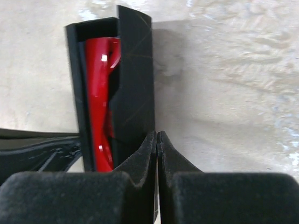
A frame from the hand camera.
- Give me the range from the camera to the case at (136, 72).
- I'd say 5.9 inches.
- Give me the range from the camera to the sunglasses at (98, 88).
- I'd say 6.5 inches.
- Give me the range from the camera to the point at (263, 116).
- I'd say 5.8 inches.
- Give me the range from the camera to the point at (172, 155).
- I'd say 3.8 inches.
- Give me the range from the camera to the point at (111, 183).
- I'd say 1.3 inches.
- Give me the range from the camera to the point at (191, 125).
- I'd say 6.8 inches.
